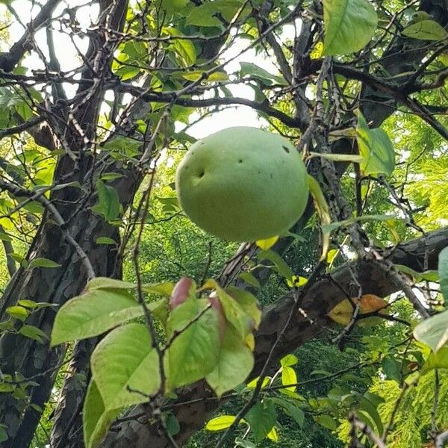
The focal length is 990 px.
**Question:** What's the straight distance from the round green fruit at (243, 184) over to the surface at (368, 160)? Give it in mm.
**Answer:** about 131 mm

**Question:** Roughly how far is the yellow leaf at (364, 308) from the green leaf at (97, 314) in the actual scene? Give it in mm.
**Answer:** about 434 mm

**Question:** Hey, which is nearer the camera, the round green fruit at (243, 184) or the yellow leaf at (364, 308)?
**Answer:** the round green fruit

